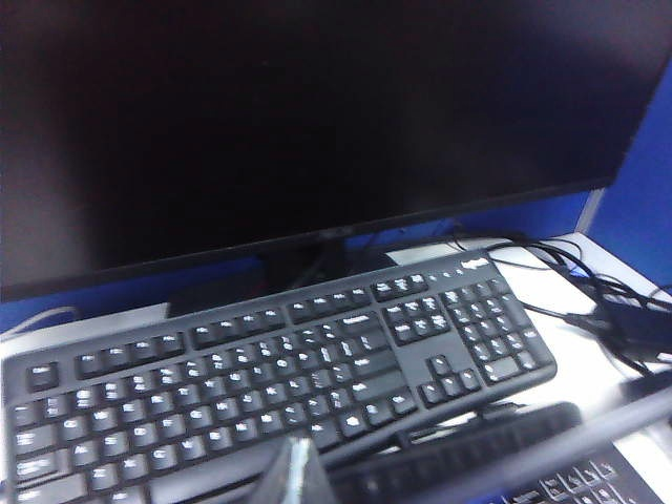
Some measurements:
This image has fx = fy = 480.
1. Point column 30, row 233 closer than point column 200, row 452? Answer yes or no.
yes
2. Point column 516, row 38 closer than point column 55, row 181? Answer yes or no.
no
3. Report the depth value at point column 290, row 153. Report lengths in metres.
0.318
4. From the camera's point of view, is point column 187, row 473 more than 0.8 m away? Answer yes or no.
no
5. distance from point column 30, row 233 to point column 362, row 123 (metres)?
0.216
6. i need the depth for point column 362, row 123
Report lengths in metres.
0.325
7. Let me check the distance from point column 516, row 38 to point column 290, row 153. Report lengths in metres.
0.176
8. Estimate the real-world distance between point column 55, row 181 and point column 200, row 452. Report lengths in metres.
0.204
